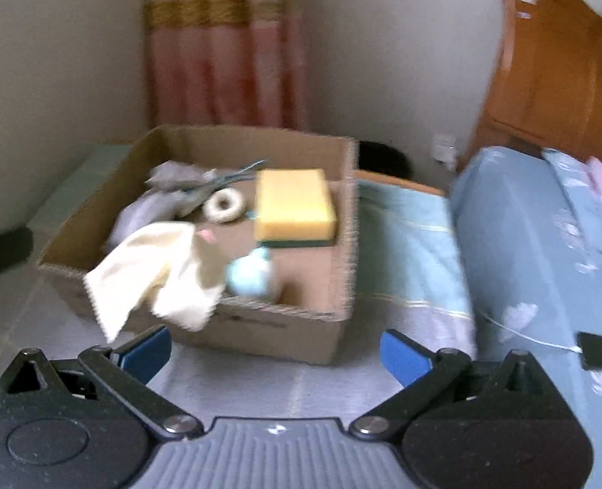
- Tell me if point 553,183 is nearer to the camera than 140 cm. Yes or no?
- Yes
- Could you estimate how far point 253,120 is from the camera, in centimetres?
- 72 cm
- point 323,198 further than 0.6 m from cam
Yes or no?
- No
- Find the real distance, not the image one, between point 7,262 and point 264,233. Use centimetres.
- 34 cm
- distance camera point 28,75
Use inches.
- 11 in
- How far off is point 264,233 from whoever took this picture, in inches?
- 12 in
